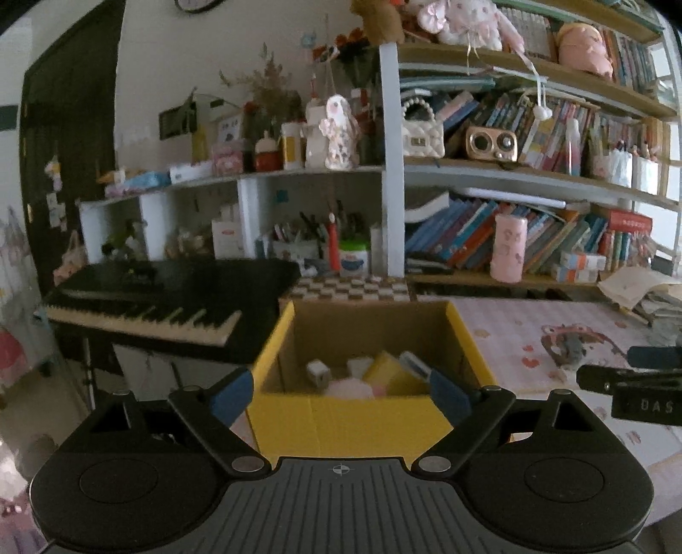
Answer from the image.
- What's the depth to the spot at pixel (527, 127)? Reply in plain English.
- From the viewpoint of this photo, the spot at pixel (527, 127) is 0.614 metres away.
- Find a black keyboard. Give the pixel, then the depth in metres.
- (171, 294), 0.691 metres
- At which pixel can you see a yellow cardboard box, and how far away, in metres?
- (350, 420), 0.254 metres
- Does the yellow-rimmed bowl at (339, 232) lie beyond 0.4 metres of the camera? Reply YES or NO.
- I don't see a yellow-rimmed bowl.
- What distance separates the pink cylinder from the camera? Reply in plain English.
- The depth of the pink cylinder is 0.661 metres.
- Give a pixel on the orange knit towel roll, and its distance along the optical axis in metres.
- This image doesn't seem to have an orange knit towel roll in it.
